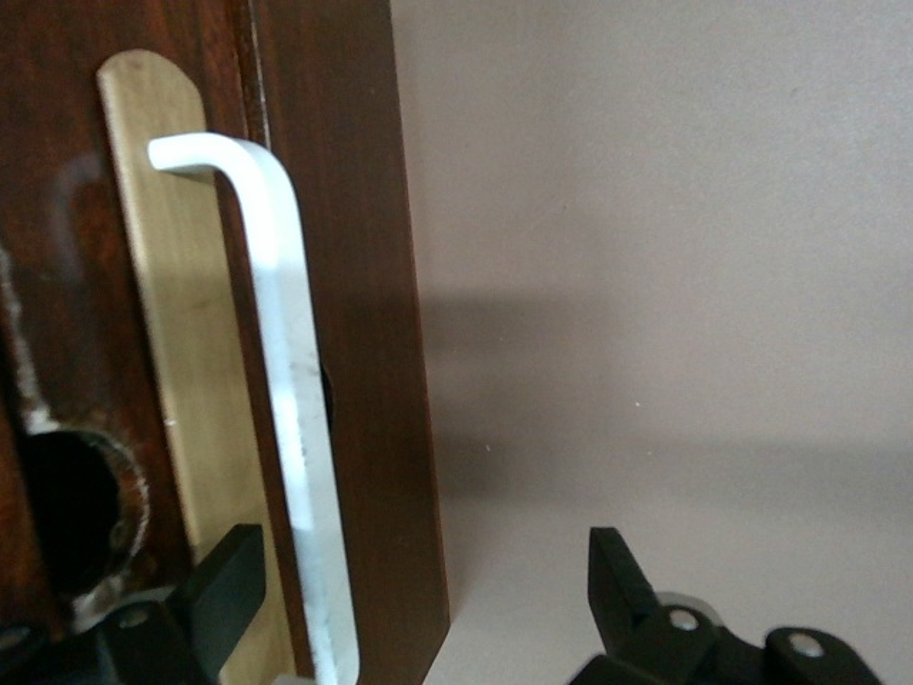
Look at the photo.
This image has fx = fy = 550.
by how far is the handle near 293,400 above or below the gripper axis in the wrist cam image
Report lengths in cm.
up by 5.2
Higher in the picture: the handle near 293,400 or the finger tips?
the handle near 293,400
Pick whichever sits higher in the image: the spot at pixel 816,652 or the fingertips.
the fingertips
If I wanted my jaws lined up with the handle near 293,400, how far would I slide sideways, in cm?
left by 3.0
